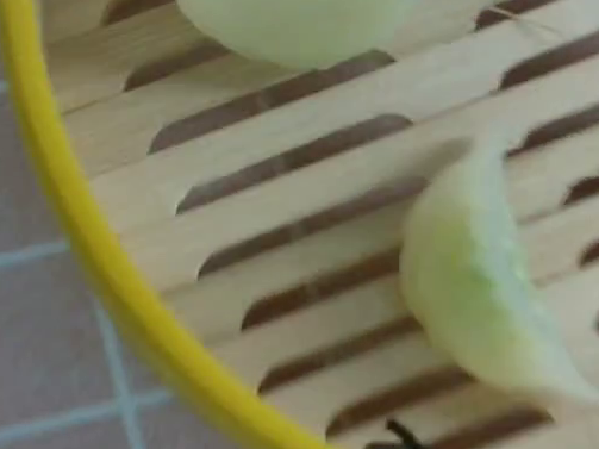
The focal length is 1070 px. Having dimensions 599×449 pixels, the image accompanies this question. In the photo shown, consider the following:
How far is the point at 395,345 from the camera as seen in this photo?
0.218 meters

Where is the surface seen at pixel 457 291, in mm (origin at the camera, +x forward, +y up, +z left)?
(196, -12, -28)

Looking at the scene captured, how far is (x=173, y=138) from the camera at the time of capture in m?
0.216

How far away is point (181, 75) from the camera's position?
0.714ft

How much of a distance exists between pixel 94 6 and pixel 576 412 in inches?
5.04

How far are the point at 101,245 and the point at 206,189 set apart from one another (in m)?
0.048

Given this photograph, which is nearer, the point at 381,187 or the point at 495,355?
the point at 495,355

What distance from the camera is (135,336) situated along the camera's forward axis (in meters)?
0.180

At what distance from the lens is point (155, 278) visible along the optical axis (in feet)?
0.696

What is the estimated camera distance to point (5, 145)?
235 mm

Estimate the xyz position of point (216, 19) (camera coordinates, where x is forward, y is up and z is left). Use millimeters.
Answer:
(199, 38, 15)

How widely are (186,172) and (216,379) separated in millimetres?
55

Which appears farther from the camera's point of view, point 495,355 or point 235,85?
point 235,85

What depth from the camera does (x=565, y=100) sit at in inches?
8.78

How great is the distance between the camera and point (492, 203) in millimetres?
203

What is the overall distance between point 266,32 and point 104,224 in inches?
2.05

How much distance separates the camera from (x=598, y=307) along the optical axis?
22.2 cm

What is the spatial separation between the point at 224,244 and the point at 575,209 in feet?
0.232

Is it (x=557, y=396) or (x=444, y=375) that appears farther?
(x=444, y=375)

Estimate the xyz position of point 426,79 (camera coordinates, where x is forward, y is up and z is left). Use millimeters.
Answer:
(219, 29, -25)
